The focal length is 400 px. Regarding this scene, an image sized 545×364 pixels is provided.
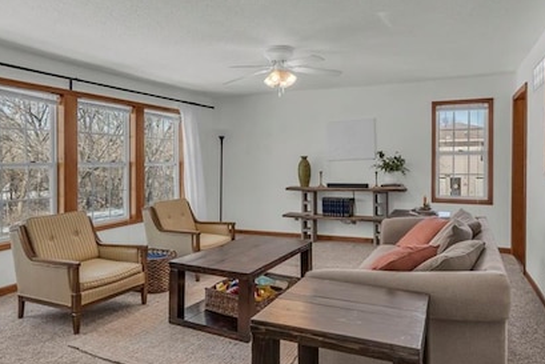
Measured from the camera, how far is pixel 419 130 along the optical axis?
5.66 m

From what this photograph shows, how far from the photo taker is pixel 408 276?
1919mm

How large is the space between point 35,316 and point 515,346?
3664 mm

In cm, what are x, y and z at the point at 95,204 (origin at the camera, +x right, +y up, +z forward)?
(-220, -27, 508)

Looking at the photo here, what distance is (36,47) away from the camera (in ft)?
12.9

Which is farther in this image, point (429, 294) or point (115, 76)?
point (115, 76)

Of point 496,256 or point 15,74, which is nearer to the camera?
point 496,256

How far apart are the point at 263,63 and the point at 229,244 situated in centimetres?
209

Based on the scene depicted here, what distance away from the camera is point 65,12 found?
299 centimetres

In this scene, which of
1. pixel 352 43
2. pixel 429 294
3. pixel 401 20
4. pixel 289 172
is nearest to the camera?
pixel 429 294

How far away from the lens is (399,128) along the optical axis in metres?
5.79

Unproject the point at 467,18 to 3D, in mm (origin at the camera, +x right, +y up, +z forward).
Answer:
(1548, 1304, 3062)

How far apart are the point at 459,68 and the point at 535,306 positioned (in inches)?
112

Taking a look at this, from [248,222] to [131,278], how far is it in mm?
3560

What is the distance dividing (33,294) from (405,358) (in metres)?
3.09

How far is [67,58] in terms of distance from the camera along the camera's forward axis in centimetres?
434

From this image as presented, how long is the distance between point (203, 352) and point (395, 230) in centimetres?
205

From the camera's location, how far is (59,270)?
123 inches

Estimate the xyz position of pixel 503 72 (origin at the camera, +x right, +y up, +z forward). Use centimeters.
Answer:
(301, 143, 505)

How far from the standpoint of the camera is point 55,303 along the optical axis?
10.4 ft

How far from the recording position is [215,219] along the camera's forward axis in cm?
709

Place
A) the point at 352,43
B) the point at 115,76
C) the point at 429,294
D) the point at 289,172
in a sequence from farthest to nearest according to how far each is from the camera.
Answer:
the point at 289,172, the point at 115,76, the point at 352,43, the point at 429,294

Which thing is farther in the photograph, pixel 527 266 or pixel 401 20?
pixel 527 266
